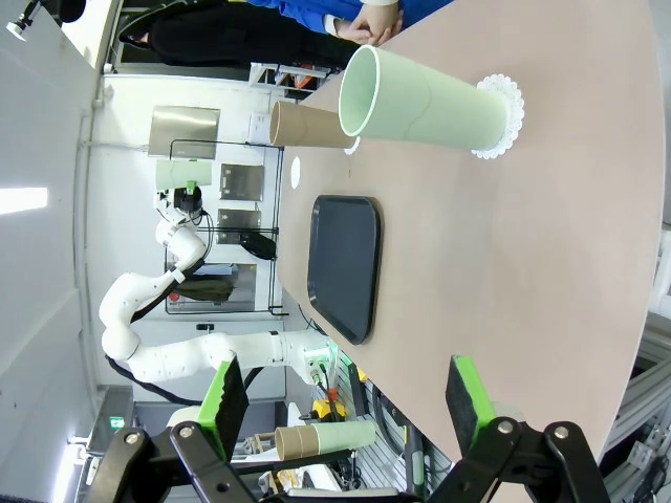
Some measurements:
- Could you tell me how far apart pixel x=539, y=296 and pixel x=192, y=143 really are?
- 438.5 cm
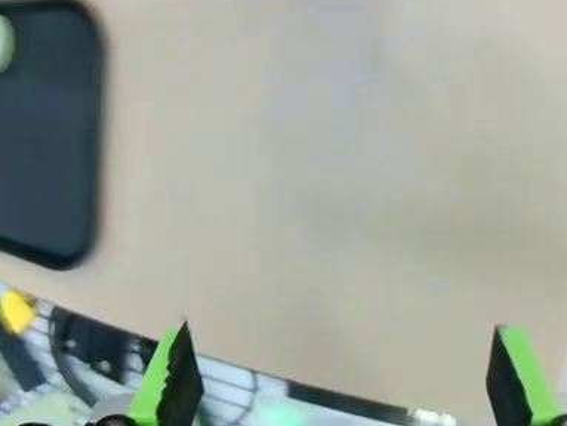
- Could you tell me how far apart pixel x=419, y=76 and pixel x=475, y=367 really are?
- 23.7 cm
